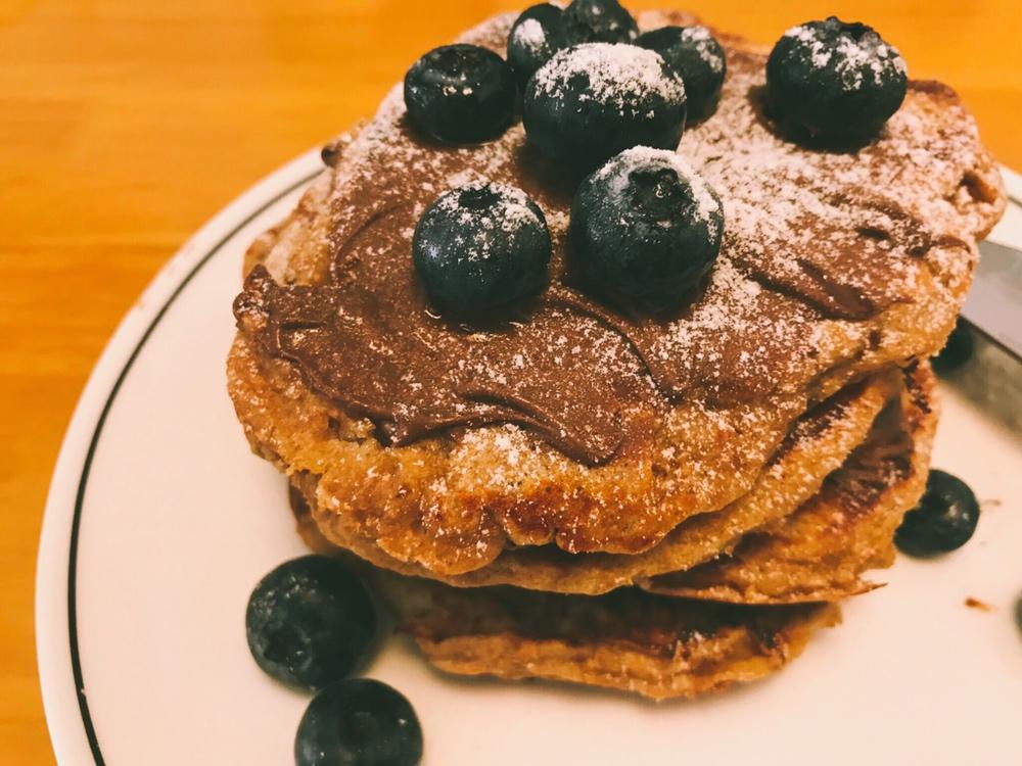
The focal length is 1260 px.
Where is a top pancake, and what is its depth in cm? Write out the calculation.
Pixel: (630, 375)
Edges: (249, 424), (997, 216)
Span in pixels = sqrt((997 - 249)^2 + (424 - 216)^2) = 776 px
Physical span: about 9.2 cm
Depth = focal length * physical span / span in pixels = 1260 * 9.2 / 776 = 14.9 cm
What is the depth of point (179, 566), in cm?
16.9
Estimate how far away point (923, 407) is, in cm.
17.3
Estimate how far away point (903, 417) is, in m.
0.171
